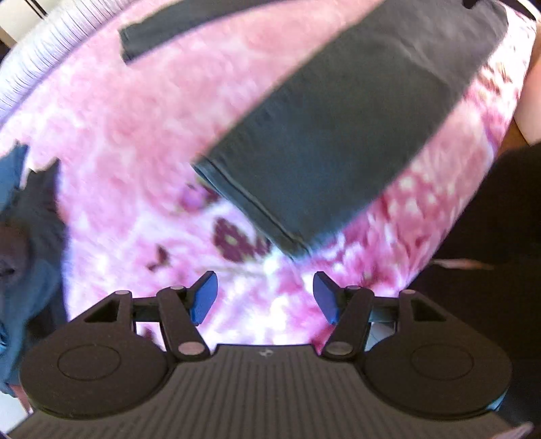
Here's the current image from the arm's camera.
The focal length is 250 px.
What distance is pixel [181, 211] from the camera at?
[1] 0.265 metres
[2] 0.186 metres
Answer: 1
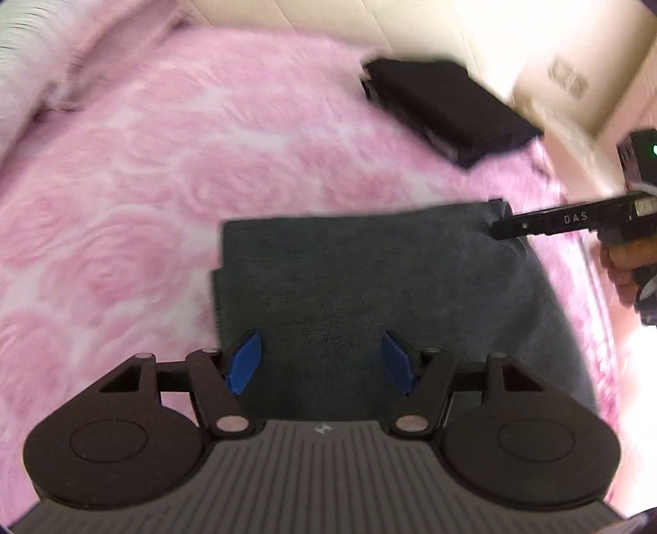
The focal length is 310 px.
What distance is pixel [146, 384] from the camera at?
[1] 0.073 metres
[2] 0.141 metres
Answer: 1
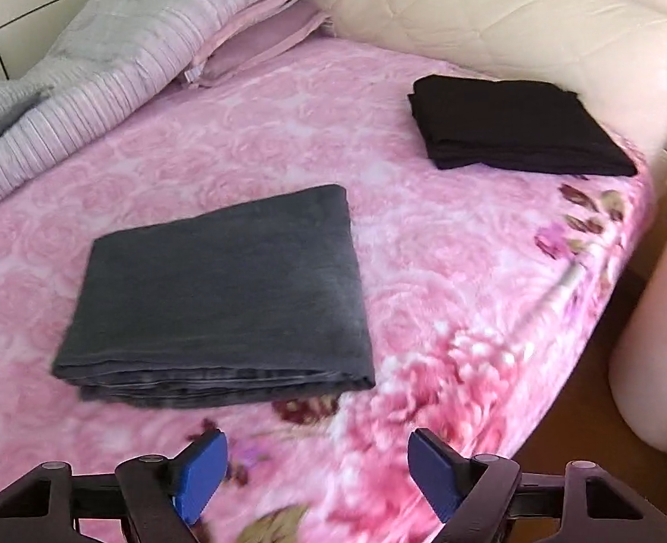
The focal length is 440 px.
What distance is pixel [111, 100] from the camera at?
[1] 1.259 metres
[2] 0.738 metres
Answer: 2
